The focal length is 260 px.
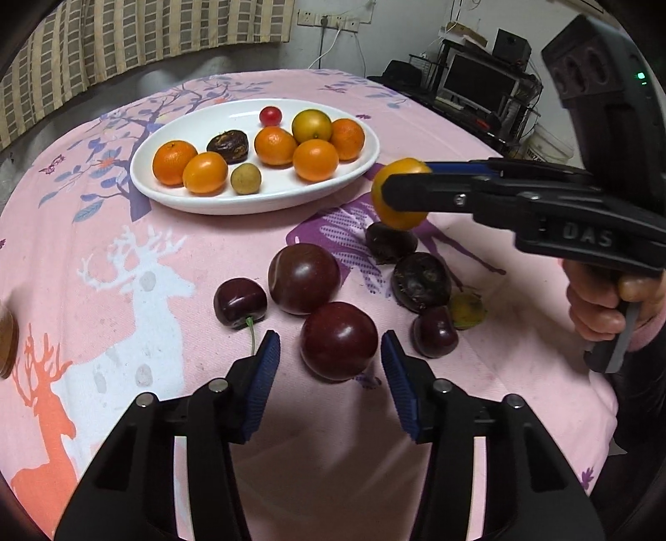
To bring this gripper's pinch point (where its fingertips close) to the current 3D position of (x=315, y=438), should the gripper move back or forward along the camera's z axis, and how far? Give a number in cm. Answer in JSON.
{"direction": "back", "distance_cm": 2.3}

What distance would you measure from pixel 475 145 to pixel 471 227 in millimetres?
267

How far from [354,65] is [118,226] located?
4.527 ft

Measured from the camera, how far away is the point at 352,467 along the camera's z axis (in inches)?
3.93

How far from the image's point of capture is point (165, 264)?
15.4 centimetres

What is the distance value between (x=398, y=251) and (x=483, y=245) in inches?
4.38

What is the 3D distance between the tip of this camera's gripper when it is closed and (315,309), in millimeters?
18

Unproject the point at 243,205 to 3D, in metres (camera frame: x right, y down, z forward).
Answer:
(-0.055, -0.044, 0.154)

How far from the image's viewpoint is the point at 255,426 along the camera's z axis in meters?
0.073

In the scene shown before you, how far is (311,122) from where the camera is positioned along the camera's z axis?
19.9cm

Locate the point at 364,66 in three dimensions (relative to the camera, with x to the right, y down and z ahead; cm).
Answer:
(18.5, -111.2, 103.5)

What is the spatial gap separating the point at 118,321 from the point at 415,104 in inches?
23.82

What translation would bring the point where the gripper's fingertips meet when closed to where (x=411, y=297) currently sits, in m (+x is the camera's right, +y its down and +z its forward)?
(0.050, -0.020, 0.020)

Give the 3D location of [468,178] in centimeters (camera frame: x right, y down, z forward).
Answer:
(5.6, -3.9, 8.8)

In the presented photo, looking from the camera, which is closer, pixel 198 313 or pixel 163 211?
pixel 198 313

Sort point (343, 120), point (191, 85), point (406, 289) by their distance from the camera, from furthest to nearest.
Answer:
point (191, 85), point (343, 120), point (406, 289)

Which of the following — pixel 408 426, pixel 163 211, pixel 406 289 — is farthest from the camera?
pixel 163 211

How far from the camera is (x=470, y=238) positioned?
0.215m

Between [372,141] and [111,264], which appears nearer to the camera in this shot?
[111,264]

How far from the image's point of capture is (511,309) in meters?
0.170

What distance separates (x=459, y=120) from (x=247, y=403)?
1.169m

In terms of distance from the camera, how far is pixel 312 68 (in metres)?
0.925

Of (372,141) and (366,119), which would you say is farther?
(366,119)

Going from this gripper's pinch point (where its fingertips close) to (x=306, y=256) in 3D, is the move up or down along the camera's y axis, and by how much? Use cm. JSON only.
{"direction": "up", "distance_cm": 4.4}

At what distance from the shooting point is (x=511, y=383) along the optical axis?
13.1 cm

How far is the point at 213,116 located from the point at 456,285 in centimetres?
34.8

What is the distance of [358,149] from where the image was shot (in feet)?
0.759
